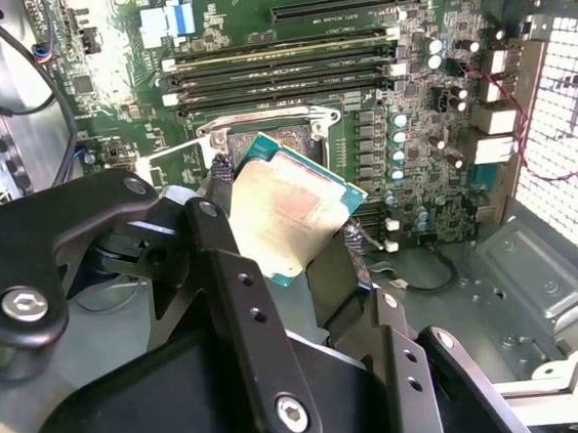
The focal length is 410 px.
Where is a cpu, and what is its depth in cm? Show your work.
Position in the image: (286, 219)
Opposite edges: (232, 185), (327, 241)
Size in the image = √((327 − 232)² + (241 − 185)²) = 110 px
True size ≈ 4.1 cm
Depth = focal length × true size ÷ size in the image = 410 × 4.1 ÷ 110 = 15.3 cm
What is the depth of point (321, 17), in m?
0.252
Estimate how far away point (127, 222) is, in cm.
9.8
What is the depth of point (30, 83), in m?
0.288
